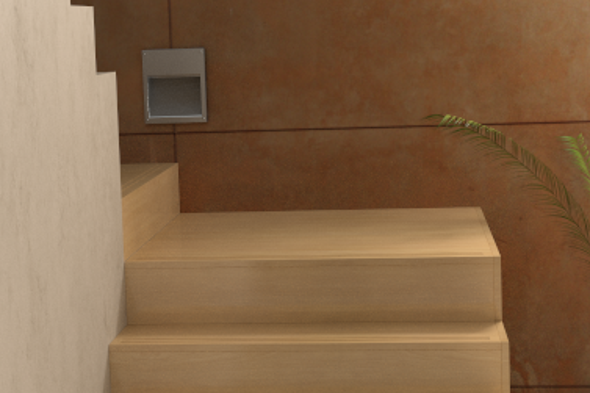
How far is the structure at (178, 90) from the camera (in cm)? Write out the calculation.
Edges: (174, 48), (174, 124)
Actual size ≈ 26.8 cm
Apparent size = 124 - 48 = 76 px
Focal length ≈ 1390 px
Distance = focal length * actual size / apparent size = 1390 * 26.8 / 76 = 490.2 cm
